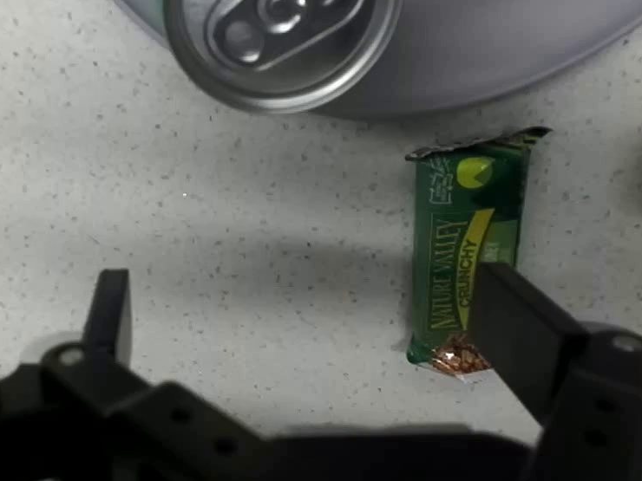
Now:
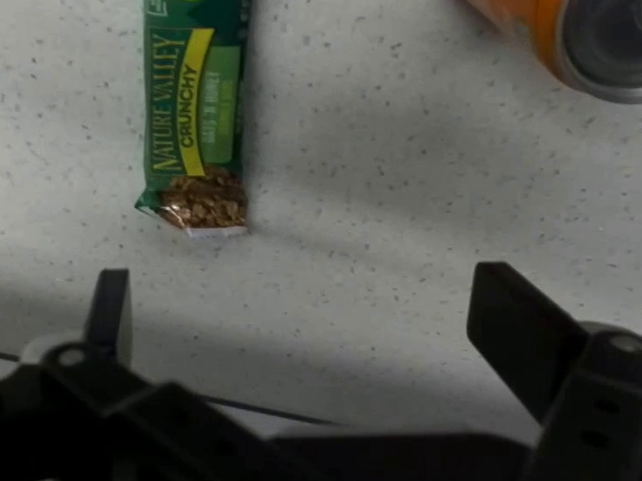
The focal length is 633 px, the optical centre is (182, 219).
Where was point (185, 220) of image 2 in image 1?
[455, 367]
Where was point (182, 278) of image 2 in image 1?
[437, 412]
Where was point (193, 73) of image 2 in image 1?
[473, 245]
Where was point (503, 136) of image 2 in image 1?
out of view
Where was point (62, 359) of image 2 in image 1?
on the gripper
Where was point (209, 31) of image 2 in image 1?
[490, 210]
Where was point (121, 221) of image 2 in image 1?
[380, 368]
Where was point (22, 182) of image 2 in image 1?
[289, 344]
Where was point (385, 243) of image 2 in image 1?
out of view
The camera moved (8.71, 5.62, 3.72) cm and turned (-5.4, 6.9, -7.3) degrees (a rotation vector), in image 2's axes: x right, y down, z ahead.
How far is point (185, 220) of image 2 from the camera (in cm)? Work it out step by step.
In image 1: (455, 367)
Lens distortion: small
Without the rotation = (455, 367) rotated by (5.4, -6.9, 7.3) degrees = (349, 327)
Parallax in x = 349 - 185 = 164 px
Pixels from centre = 349 - 182 = 167 px
Depth = (focal length × move right - pixels from centre × move ahead) / parallax = (633 × 8.71 - 167 × 3.72) / 164 = (5513.43 - 621.24) / 164 = 4892.19 / 164 = 29.8 cm
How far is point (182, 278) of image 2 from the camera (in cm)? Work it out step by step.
In image 1: (437, 412)
Lens distortion: small
Without the rotation = (437, 412) rotated by (5.4, -6.9, 7.3) degrees = (326, 367)
Parallax in x = 326 - 182 = 144 px
Pixels from centre = 326 - 182 = 144 px
Depth = (focal length × move right - pixels from centre × move ahead) / parallax = (633 × 8.71 - 144 × 3.72) / 144 = (5513.43 - 535.68) / 144 = 4977.75 / 144 = 34.6 cm
